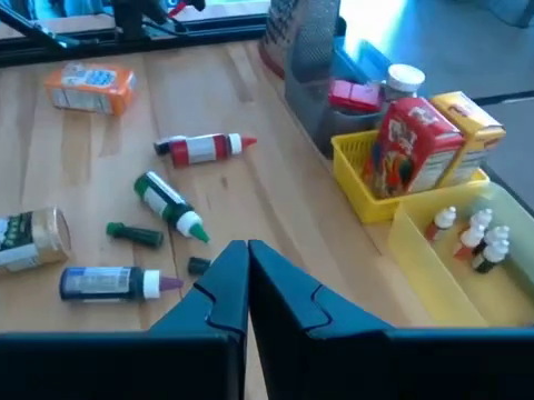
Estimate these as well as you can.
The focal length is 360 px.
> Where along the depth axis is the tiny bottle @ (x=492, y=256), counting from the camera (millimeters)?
Looks like 373 mm.
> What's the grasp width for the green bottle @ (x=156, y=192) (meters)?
Just about 0.033 m.
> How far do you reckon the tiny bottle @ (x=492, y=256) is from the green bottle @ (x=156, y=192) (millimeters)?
That's roughly 369 mm.
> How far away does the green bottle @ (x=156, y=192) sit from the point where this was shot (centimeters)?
About 42.4 cm from the camera.
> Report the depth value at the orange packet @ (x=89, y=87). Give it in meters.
It's about 0.546 m away.
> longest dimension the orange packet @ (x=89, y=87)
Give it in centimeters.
I'd put the orange packet @ (x=89, y=87) at 13.4 cm.
